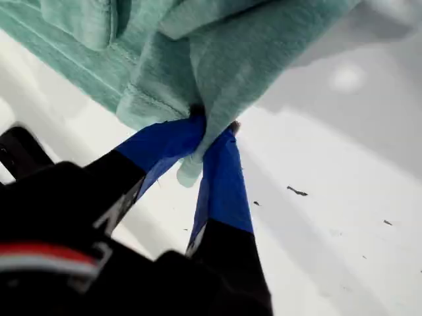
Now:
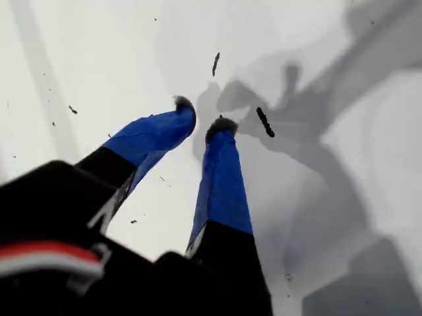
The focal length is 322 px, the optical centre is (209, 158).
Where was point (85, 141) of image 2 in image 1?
[326, 223]
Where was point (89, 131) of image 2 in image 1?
[335, 215]
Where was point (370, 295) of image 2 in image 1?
out of view
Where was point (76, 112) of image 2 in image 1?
[304, 194]
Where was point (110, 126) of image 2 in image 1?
[384, 211]
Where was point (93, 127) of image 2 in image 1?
[344, 211]
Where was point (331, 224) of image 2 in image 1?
out of view
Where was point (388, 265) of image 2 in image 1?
out of view
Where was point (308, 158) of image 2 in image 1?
out of view
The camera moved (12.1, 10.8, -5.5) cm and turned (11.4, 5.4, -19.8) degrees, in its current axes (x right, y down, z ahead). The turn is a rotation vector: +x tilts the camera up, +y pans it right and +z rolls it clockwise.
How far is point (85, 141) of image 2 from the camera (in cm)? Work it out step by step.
Same point in image 1: (326, 223)
Lens distortion: small
With the camera's turn undone = (326, 223) rotated by (-11.4, -5.4, 19.8) degrees = (259, 323)
Disparity in y = 323 - 141 = 182 px
Pixels from centre = 323 - 158 = 165 px
Depth = (focal length * move down - pixels from centre * move ahead) / disparity = (322 * 10.8 - 165 * (-5.5)) / 182 = (3477.6 - (-907.5)) / 182 = 4385.1 / 182 = 24.1 cm
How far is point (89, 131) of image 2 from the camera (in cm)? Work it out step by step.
Same point in image 1: (335, 215)
Lens distortion: small
With the camera's turn undone = (335, 215) rotated by (-11.4, -5.4, 19.8) degrees = (270, 317)
Disparity in y = 317 - 131 = 186 px
Pixels from centre = 317 - 158 = 159 px
Depth = (focal length * move down - pixels from centre * move ahead) / disparity = (322 * 10.8 - 159 * (-5.5)) / 186 = (3477.6 - (-874.5)) / 186 = 4352.1 / 186 = 23.4 cm
